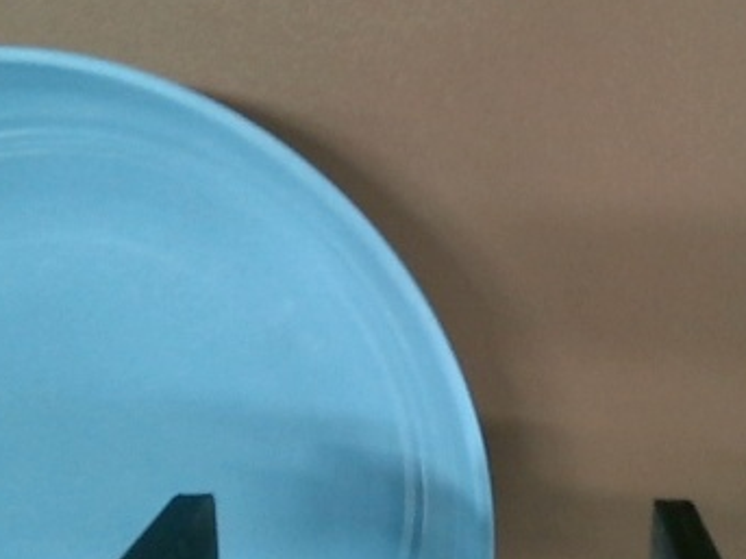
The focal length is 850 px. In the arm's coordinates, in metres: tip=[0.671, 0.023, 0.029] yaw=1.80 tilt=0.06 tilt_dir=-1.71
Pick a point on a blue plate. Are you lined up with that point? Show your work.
Blue plate: pixel (88, 303)
Spot straight below the gripper: (450, 490)
Offset right in the picture ≈ -0.082 m
Offset up in the picture ≈ 0.039 m
Picture right, in the arm's axes = (cos(yaw), sin(yaw)) = (cos(1.80), sin(1.80)) = (-0.227, 0.974)
Picture up, in the arm's axes = (-sin(yaw), cos(yaw)) = (-0.974, -0.227)
Move = offset right * picture right + offset up * picture up = -0.082 * (-0.227, 0.974) + 0.039 * (-0.974, -0.227) = (-0.019, -0.089) m
Goal = tip + move = (0.671, 0.023) + (-0.019, -0.089) = (0.652, -0.066) m
Length of the move = sqrt((-0.019)^2 + (-0.089)^2) = 0.091 m
Lined up (within 0.02 m)? 0.091 >= 0.02, so no
